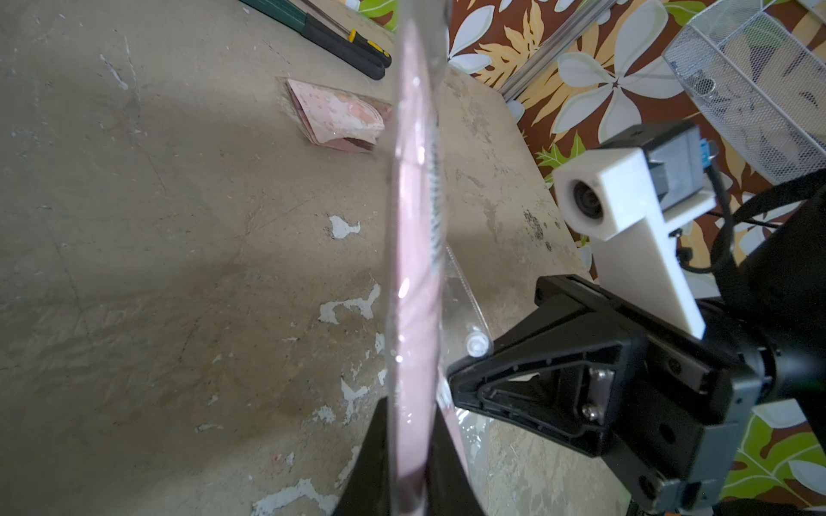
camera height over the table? 20.3 centimeters
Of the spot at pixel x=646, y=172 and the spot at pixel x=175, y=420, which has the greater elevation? the spot at pixel x=646, y=172
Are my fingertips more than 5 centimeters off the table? yep
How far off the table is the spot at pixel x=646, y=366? 15.7 centimeters
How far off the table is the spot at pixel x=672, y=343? 17.0 centimeters
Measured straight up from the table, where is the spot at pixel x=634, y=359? 15.7 centimeters
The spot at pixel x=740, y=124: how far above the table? 27.7 centimeters
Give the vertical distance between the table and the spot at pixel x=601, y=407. 13.6 centimeters
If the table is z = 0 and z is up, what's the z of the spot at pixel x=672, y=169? 20.0 centimeters
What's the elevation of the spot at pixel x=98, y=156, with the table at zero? 0.0 centimeters
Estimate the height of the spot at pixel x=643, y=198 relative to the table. 18.8 centimeters
